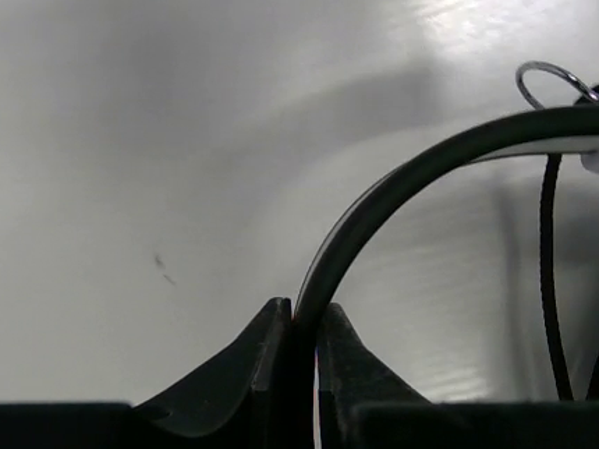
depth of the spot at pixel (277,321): 12.4 centimetres
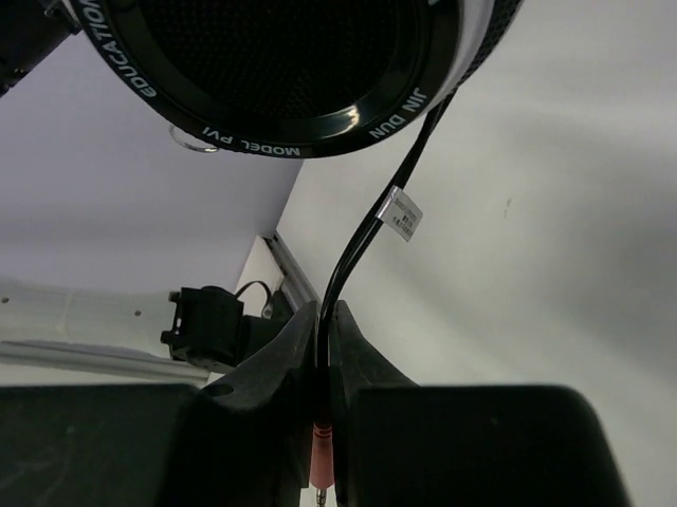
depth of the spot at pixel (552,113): 27.3 centimetres
